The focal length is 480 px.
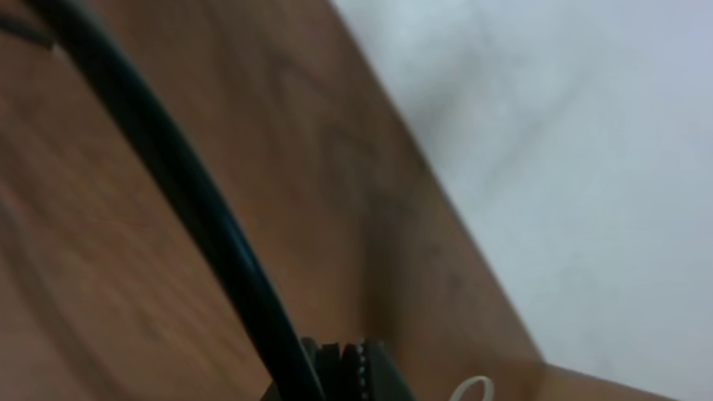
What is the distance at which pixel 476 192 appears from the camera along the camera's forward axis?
63.6 centimetres

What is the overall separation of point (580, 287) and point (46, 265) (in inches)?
26.88

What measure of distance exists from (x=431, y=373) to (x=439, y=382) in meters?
0.031

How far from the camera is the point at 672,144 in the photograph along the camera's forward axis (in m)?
0.444

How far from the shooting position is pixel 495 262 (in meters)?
0.768

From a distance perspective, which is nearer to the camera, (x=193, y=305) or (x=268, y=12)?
(x=193, y=305)

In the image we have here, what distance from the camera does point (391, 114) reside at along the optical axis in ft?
1.852

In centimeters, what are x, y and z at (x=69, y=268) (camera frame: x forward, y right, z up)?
(30.9, -19.2, -4.5)

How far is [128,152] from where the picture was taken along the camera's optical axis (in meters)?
0.334

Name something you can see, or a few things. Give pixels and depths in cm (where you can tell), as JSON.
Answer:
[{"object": "cable", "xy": [161, 154]}, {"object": "white wall", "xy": [630, 154], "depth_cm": 47.7}]

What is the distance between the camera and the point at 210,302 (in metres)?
0.393

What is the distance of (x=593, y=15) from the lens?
14.94 inches

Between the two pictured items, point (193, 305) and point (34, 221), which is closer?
point (34, 221)

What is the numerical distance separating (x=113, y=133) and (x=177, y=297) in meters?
0.135

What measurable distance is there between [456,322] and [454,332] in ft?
0.049

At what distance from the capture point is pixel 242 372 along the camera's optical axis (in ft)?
1.384

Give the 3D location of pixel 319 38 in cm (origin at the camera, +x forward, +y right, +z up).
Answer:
(46.8, -3.7, 16.0)

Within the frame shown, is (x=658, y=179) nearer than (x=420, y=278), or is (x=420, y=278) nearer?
(x=658, y=179)
